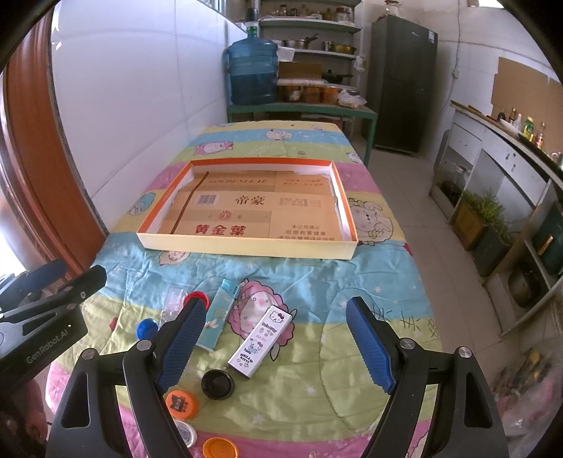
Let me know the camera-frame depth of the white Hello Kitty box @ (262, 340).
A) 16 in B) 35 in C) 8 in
C
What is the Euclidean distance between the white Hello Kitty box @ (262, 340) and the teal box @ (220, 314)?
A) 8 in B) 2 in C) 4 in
B
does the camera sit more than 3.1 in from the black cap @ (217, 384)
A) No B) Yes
B
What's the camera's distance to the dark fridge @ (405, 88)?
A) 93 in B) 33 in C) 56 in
C
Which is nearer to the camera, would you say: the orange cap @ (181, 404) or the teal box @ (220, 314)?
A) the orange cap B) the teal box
A
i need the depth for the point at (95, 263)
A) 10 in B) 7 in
A
